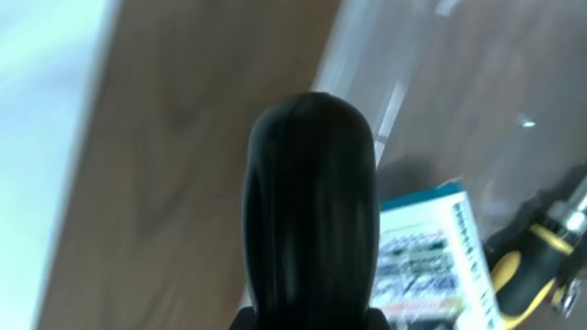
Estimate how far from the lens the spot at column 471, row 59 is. 295 mm
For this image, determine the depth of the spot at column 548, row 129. 272 mm
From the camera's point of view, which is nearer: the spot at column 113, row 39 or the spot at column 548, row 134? the spot at column 548, row 134
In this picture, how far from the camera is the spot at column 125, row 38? 424 mm
